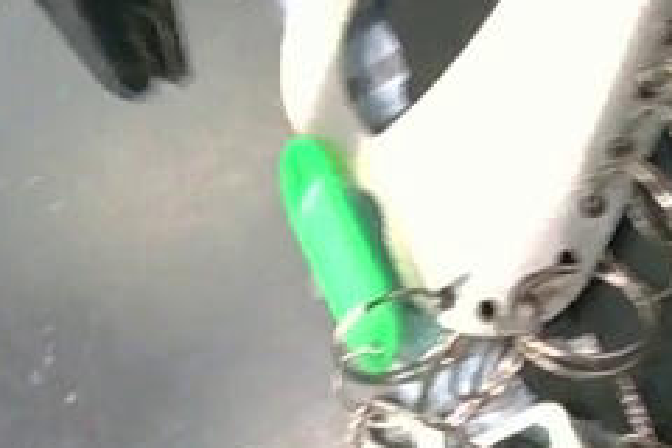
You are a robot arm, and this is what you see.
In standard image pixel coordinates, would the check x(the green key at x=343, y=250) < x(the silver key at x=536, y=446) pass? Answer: yes
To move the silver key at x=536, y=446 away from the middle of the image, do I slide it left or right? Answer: right
